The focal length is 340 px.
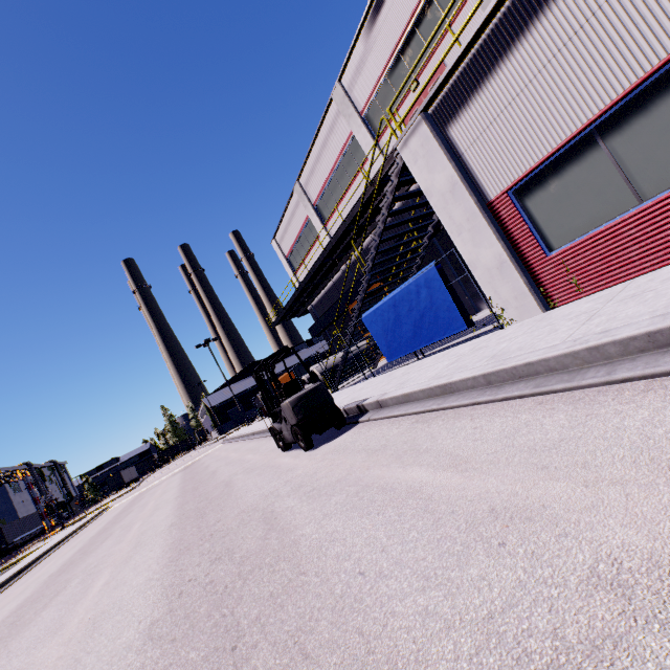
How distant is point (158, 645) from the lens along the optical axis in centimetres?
279

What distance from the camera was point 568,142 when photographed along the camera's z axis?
5.58 meters

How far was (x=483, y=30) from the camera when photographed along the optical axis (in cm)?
582

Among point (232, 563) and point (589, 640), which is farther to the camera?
point (232, 563)

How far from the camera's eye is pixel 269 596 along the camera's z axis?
2.61 m

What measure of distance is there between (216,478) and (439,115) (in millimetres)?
11753

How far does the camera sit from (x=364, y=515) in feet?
9.97

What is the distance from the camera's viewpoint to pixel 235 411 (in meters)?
67.1

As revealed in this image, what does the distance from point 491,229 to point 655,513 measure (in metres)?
6.43

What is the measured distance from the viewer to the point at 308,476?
5273 millimetres

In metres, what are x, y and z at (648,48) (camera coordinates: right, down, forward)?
(4.20, -3.84, 4.49)

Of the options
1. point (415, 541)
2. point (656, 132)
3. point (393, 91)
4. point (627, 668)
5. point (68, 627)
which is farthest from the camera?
point (393, 91)

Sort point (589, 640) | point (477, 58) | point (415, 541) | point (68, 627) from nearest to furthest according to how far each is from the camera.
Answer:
point (589, 640)
point (415, 541)
point (68, 627)
point (477, 58)

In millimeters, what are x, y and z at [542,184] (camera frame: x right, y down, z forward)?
(3845, -2780, 6199)

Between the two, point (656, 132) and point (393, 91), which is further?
point (393, 91)

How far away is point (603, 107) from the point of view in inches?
199

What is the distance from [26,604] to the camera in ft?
24.9

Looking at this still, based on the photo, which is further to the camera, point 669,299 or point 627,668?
point 669,299

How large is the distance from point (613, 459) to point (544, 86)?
6214mm

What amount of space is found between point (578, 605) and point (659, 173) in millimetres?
6309

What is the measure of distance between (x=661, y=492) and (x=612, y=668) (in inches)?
36.4

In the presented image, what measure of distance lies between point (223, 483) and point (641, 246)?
10.4 m

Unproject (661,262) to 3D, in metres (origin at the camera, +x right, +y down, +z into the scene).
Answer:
(5.10, -1.14, 5.23)
